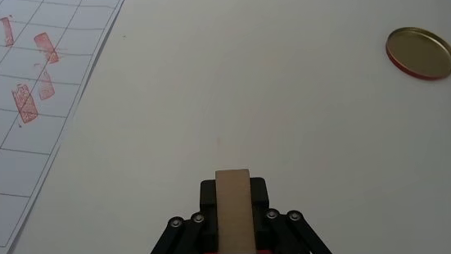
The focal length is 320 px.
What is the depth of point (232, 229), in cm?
15.5
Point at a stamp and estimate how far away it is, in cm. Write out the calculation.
Location: (233, 224)
Edges: (217, 213), (252, 211)
Size in the image = sqrt((252 - 217)^2 + (213 - 211)^2) = 35 px
Real size ≈ 1.7 cm
Depth = focal length * real size / size in the image = 320 * 1.7 / 35 = 15.5 cm
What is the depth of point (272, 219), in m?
0.151
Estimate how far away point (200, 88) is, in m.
0.281
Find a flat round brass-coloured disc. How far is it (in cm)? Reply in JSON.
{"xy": [422, 54], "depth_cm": 31.0}
